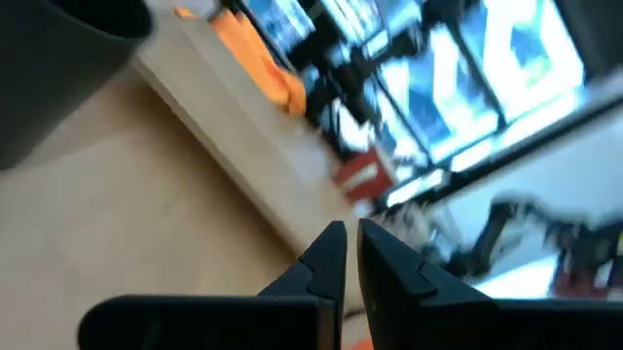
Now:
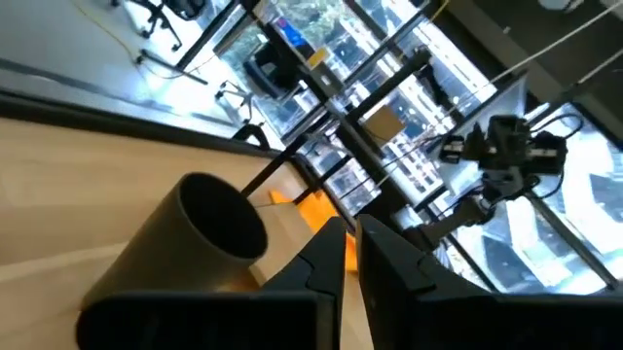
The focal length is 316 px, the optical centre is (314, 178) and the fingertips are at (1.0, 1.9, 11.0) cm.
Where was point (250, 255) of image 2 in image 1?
[128, 33]
